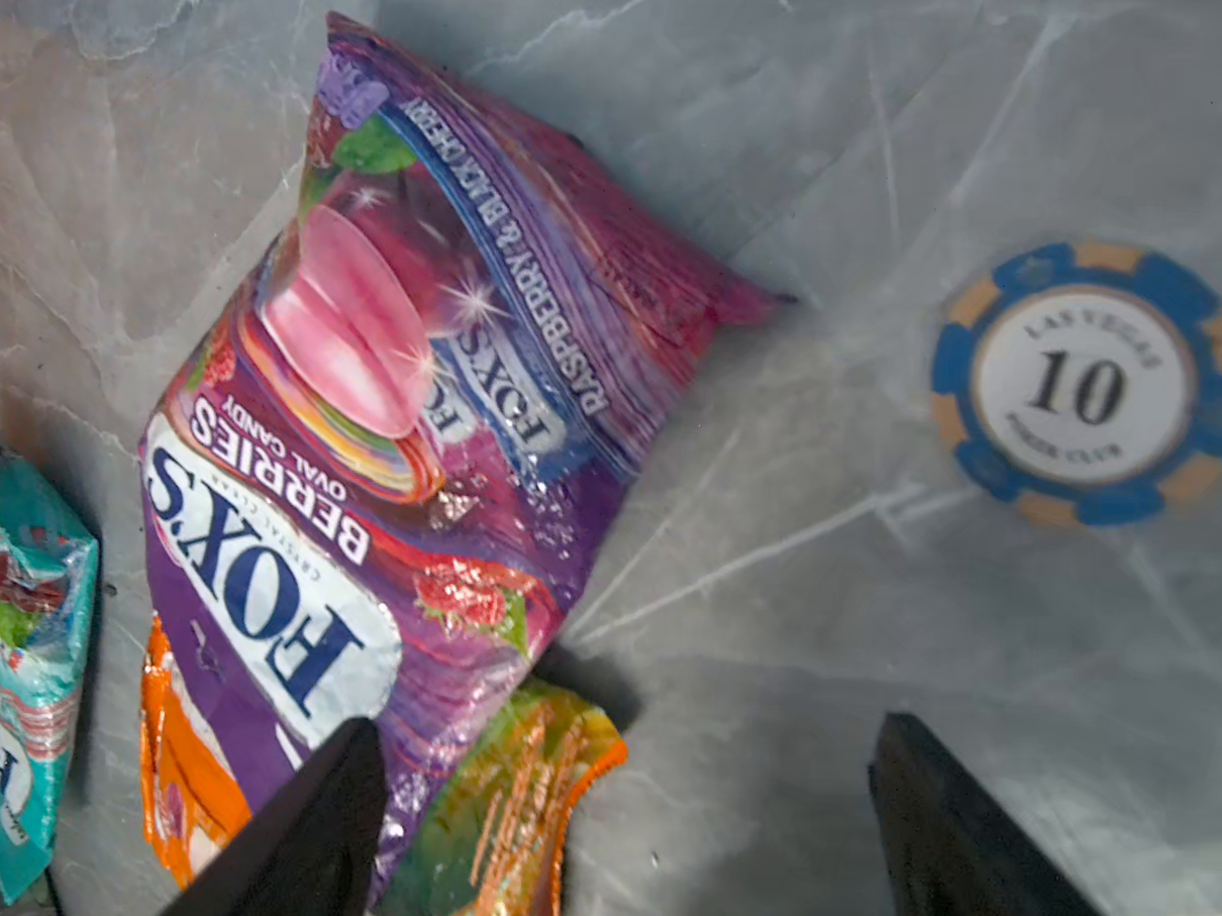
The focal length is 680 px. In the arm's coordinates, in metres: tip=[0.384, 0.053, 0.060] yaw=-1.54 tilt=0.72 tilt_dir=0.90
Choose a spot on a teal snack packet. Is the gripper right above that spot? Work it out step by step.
Teal snack packet: pixel (6, 543)
Spot straight below the gripper: (752, 630)
Error right in the picture ≈ -0.293 m
Error up in the picture ≈ -0.020 m (measured parallel to the ground, though from here the point appears above the landing spot)
Picture right, in the arm's axes = (cos(yaw), sin(yaw)) = (cos(-1.54), sin(-1.54)) = (0.031, -1.000)
Picture up, in the arm's axes = (-sin(yaw), cos(yaw)) = (1.000, 0.031)
Move = error right × picture right + error up × picture up = -0.293 × (0.031, -1.000) + (-0.020) × (1.000, 0.031) = (-0.029, 0.292) m
New position = tip + move = (0.384, 0.053) + (-0.029, 0.292) = (0.355, 0.345) m
Distance to move = √((-0.029)² + 0.292²) = 0.293 m
Lined up (within 0.02 m)? 0.293 ≥ 0.02, so no
